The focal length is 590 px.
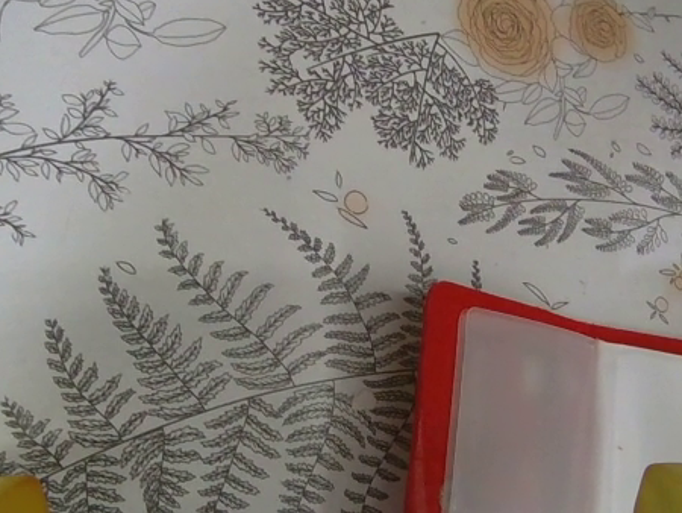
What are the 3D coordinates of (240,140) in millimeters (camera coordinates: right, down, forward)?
(-29, -33, 169)

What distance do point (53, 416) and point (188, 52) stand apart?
10.4cm

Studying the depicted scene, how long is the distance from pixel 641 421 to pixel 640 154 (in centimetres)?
9.7

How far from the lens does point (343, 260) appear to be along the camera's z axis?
0.568ft

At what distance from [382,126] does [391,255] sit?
4.1 cm

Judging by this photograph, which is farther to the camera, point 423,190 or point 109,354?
point 423,190

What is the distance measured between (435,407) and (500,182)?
0.082 meters

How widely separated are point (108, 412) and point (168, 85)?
3.51 inches

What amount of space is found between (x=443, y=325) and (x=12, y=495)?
0.112 m

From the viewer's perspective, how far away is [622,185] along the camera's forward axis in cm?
21.6

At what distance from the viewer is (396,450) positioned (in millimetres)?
168

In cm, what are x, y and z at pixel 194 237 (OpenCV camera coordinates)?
(-4.0, -0.5, 16.0)

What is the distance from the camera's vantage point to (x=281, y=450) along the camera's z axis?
0.514ft

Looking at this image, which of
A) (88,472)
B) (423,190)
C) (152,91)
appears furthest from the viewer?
(423,190)

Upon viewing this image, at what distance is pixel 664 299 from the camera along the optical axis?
213mm

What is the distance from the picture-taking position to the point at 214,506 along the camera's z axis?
14.8 centimetres

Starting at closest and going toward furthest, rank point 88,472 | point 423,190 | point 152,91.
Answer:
point 88,472 < point 152,91 < point 423,190

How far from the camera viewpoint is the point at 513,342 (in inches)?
6.94

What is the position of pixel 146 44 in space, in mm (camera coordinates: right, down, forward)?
(-54, -59, 165)

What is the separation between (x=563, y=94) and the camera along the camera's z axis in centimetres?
21.4

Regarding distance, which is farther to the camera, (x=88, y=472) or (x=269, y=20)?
(x=269, y=20)

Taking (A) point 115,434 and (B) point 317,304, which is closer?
(A) point 115,434

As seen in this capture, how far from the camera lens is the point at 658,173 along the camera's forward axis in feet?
0.732
